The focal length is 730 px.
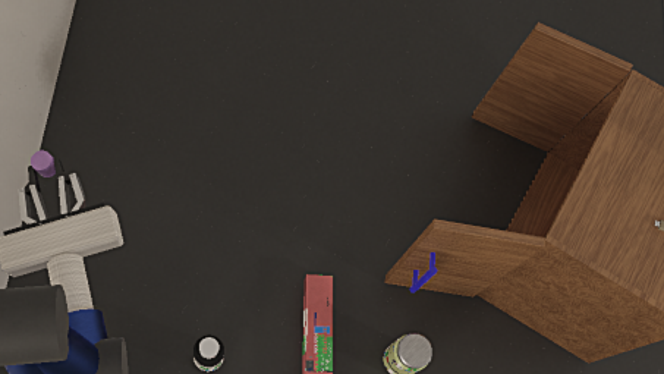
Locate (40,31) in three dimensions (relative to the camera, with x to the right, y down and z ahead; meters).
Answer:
(-0.473, -0.251, 1.188)

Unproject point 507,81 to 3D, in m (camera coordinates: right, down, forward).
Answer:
(0.303, -0.180, 1.299)

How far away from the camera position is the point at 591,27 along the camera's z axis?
61.53 inches

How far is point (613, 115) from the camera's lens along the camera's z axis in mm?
1131

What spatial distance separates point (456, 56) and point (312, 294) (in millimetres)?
582

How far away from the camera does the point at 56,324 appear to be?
690 millimetres

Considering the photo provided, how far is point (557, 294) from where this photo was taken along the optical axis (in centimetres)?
113.6

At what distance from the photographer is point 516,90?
1309 mm

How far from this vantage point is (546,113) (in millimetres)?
1332

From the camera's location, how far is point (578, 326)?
3.891ft

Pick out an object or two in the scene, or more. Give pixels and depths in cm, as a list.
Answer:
- jar (408, 355): 112.8 cm
- box (317, 339): 117.6 cm
- bottle (208, 354): 107.5 cm

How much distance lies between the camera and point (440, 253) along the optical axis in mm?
1097
